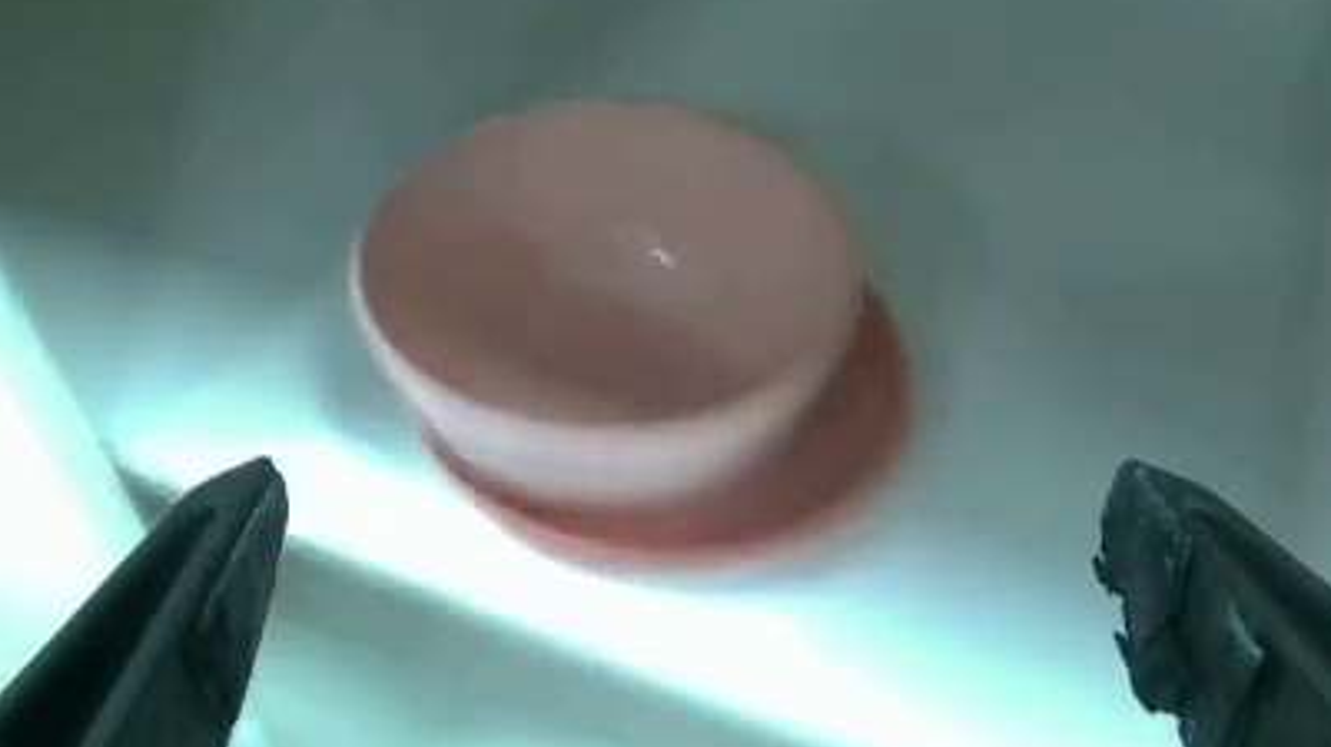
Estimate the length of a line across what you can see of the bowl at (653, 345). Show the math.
Real span ≈ 12.9 cm
Endpoints: (481, 125), (746, 465)
Span in the image = √((746 − 481)² + (465 − 125)²) = 431 px
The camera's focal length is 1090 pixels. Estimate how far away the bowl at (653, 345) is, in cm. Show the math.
Depth = focal length × real span ÷ span in the image = 1090 × 12.9 ÷ 431 = 32.6 cm
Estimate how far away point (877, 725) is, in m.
0.30
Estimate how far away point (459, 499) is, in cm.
33.4
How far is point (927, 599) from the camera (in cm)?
32.0
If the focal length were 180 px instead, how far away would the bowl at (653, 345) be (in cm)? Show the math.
Depth = focal length × real span ÷ span in the image = 180 × 12.9 ÷ 431 = 5.4 cm
